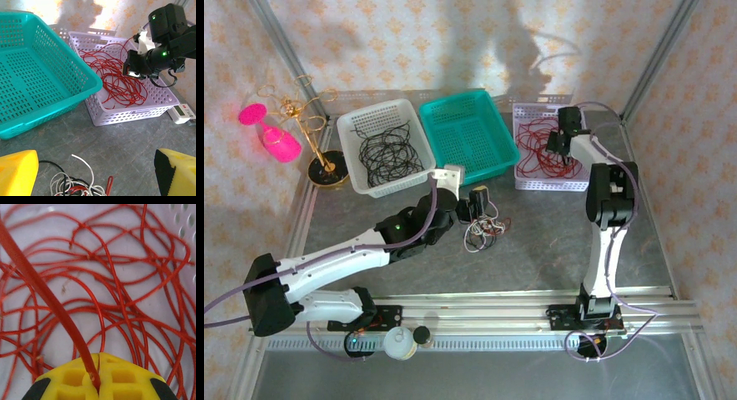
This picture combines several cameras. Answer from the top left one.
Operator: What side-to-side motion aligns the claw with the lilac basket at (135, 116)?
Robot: 0.113 m right
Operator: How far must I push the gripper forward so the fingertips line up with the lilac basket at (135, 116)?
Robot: 0.308 m
